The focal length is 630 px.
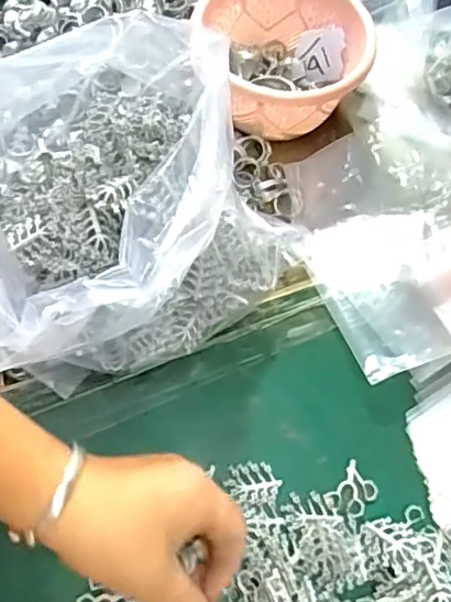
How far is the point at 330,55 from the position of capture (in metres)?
0.54

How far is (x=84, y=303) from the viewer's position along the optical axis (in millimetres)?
319

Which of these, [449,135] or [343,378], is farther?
[449,135]

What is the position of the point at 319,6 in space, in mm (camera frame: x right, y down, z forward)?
(84, -262, 540)

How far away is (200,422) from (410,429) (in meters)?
0.14

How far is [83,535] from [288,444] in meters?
0.17

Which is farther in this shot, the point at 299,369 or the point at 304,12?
the point at 304,12

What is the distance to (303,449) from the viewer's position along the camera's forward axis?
433 mm

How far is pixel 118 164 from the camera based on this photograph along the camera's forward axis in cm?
38.8

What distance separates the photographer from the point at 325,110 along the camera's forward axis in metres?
0.52

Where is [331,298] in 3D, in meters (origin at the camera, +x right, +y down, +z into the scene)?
(0.080, -0.002, 0.473)

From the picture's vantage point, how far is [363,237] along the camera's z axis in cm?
49.5

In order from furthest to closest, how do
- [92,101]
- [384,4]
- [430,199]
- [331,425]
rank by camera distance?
[384,4], [430,199], [331,425], [92,101]

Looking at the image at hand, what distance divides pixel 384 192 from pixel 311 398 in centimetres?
18.3

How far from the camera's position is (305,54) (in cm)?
54.4

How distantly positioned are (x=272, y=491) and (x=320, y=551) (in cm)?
4.5

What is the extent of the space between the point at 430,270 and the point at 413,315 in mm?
44

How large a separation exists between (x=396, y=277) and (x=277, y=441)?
152 mm

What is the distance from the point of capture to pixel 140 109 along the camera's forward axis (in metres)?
0.40

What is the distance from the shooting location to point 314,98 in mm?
473

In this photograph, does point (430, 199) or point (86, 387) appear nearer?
point (86, 387)

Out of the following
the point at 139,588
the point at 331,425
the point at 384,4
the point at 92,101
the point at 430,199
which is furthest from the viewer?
the point at 384,4

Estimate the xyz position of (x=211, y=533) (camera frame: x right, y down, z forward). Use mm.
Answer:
(-7, 119, 331)
